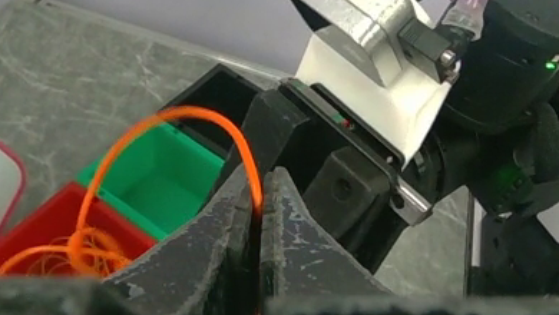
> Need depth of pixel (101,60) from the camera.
85.5 centimetres.
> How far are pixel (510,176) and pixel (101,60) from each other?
65.3 centimetres.
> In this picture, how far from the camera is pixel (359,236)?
23.7 centimetres.
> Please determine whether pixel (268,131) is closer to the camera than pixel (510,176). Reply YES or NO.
YES.
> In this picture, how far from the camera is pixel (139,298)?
7.3 centimetres.
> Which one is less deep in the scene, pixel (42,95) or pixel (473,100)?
Pixel (473,100).
